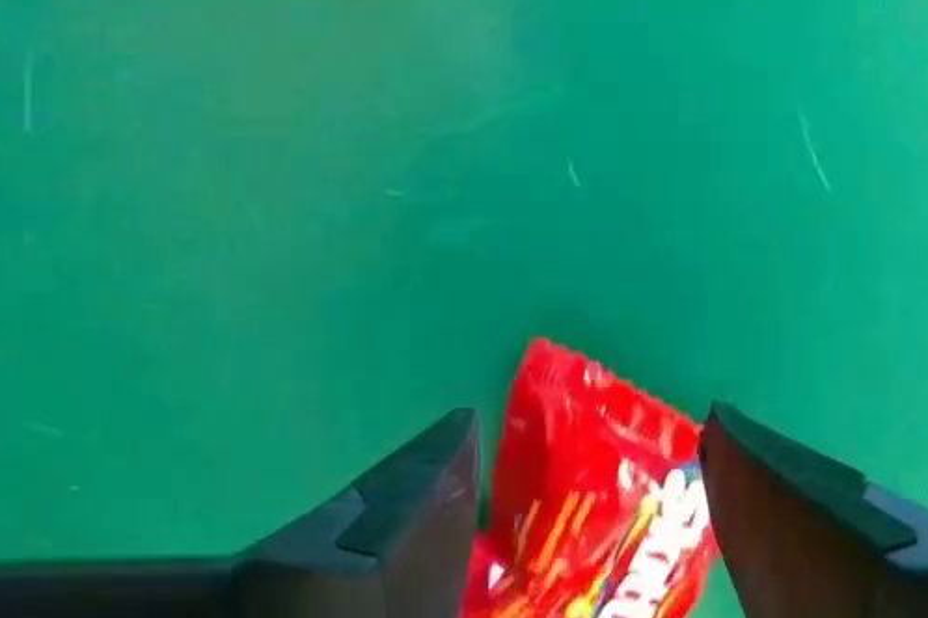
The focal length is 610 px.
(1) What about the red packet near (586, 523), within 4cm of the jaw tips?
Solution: Yes
